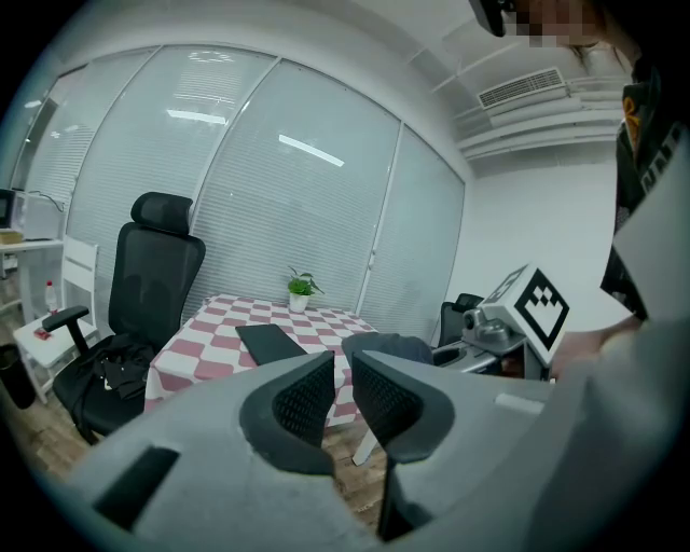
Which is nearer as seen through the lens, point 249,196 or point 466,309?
point 249,196

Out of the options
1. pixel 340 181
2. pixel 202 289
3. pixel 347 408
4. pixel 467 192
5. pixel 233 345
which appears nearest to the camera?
pixel 233 345

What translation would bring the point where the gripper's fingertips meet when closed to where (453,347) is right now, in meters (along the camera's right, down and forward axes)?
(0.114, 0.030, 0.046)

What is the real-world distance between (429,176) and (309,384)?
1770 mm

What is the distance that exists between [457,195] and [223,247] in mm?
2225

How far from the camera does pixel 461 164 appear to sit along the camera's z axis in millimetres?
1526

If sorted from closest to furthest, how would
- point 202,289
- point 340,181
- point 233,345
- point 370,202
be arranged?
point 233,345 → point 202,289 → point 340,181 → point 370,202

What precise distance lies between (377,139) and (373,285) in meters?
1.121

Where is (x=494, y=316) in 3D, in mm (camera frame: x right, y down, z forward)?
(152, 43, 129)

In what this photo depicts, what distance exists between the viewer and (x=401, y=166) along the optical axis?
114.6cm

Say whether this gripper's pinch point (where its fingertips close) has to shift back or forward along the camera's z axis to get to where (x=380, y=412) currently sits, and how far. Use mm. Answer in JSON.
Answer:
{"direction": "back", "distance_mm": 34}

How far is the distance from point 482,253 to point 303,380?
210.5cm

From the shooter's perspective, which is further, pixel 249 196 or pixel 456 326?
pixel 456 326

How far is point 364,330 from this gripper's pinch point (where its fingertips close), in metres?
0.732

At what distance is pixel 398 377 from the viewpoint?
0.229 ft

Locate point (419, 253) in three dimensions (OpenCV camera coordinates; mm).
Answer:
(652, -176, 1350)

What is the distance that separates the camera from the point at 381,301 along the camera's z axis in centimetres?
122.6

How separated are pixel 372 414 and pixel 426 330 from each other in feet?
5.846

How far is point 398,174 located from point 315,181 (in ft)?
2.258

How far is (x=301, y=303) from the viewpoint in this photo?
80.9cm

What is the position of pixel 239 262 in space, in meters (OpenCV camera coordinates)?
(-0.572, -0.062, 0.791)

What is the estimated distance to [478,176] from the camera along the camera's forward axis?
162.2cm

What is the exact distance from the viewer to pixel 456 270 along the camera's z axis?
5.335 feet

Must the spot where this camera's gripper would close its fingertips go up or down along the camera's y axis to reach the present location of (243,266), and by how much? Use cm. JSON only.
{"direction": "up", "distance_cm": 9.2}

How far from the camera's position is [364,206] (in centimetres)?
106.0

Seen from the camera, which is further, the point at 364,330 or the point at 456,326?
the point at 456,326

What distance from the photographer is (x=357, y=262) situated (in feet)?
3.595
